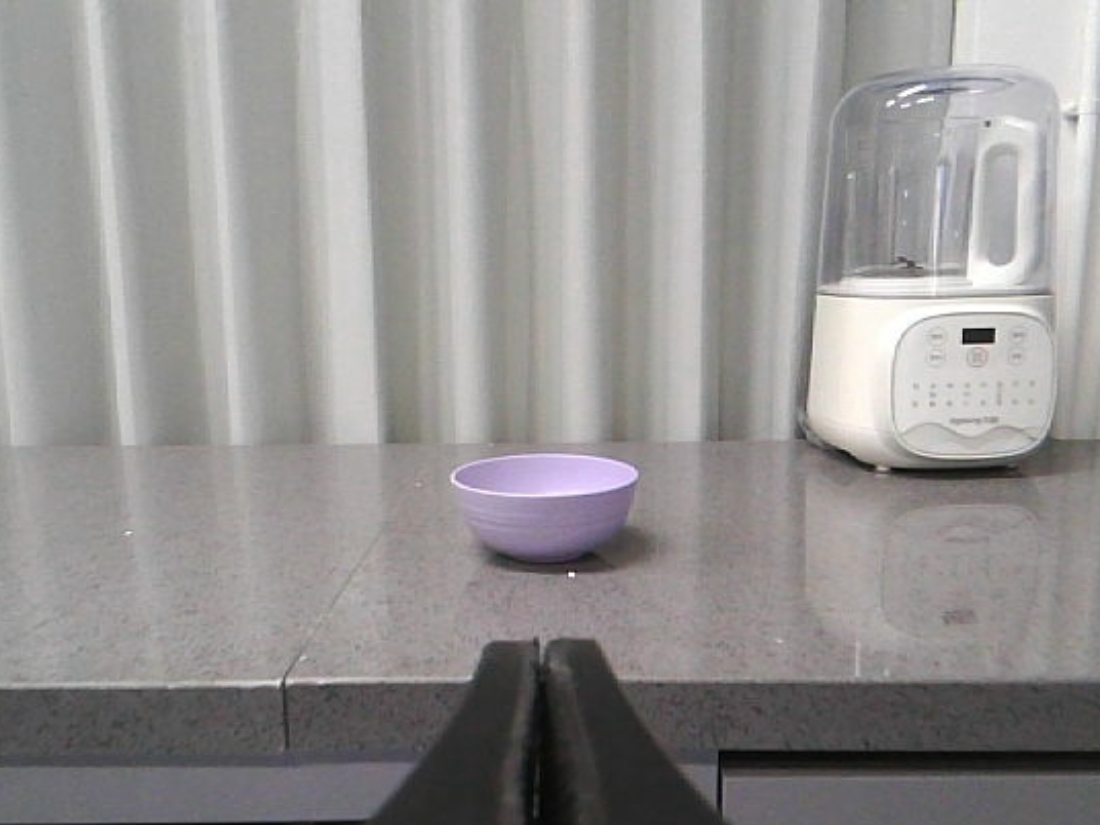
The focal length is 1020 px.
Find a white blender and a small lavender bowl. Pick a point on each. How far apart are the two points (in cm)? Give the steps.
White blender: at (930, 343), depth ≈ 90.5 cm
Small lavender bowl: at (542, 507), depth ≈ 66.0 cm
Gap across the image ≈ 36.6 cm
Depth gap = 90.5 - 66.0 = 24.5 cm
Straight-line distance = √(gap across the image² + depth gap²) = √(36.6² + 24.5²) = 44.0 cm
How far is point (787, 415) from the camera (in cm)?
115.1
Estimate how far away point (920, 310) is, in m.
0.91
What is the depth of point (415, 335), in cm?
116.1
